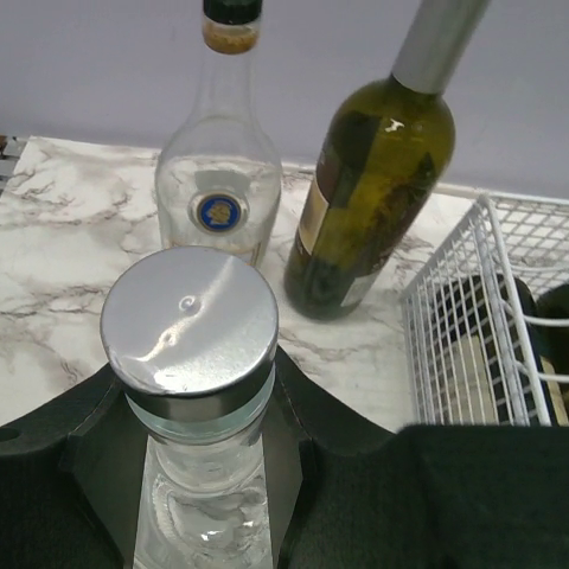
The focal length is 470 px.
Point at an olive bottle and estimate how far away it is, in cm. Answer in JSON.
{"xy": [371, 178], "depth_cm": 26.6}
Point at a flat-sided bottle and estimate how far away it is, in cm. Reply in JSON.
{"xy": [221, 178], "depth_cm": 28.1}
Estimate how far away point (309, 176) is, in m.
0.507
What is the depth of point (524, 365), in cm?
24.8
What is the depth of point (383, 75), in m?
0.417
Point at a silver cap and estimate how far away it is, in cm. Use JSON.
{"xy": [190, 318], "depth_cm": 8.4}
